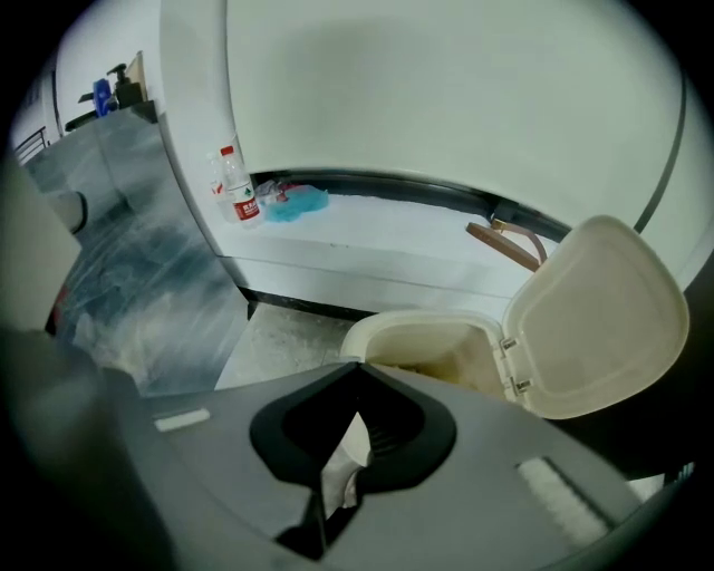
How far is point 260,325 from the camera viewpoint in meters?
0.654

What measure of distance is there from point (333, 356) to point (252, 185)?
712 mm

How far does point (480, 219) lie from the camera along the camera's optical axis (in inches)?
19.69

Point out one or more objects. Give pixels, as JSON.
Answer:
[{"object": "raised lid", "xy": [598, 319]}]

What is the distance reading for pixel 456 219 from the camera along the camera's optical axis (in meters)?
0.484

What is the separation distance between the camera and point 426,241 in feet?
1.299

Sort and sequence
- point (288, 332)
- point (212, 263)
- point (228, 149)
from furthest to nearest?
point (288, 332) → point (212, 263) → point (228, 149)

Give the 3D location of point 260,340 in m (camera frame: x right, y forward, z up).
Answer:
(-0.407, 0.612, -0.241)

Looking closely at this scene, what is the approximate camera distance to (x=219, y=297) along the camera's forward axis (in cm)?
49.2

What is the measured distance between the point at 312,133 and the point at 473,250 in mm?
533

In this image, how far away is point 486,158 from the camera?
1.070 ft

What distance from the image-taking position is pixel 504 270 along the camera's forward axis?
13.59 inches

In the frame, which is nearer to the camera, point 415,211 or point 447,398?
point 447,398

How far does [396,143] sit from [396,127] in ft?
0.132

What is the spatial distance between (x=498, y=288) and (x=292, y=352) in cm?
71.1

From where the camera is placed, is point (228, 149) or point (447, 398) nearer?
point (447, 398)

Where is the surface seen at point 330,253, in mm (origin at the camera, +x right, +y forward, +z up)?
(-72, 409, 70)

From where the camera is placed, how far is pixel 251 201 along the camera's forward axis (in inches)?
15.05
